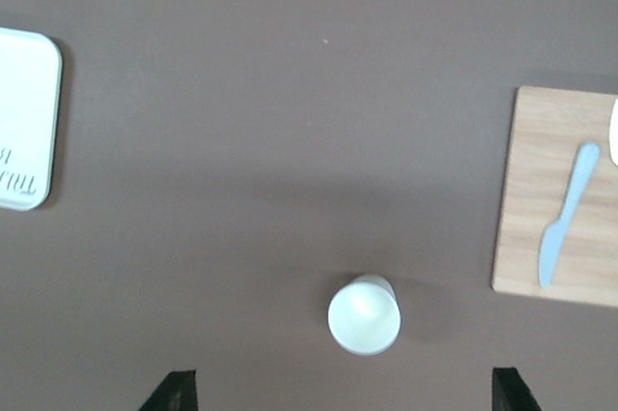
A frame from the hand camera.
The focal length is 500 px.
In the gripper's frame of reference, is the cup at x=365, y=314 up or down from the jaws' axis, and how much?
11.6 centimetres down.
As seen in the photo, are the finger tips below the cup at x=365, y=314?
Yes.
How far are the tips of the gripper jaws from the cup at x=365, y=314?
Roughly 39.1 centimetres.
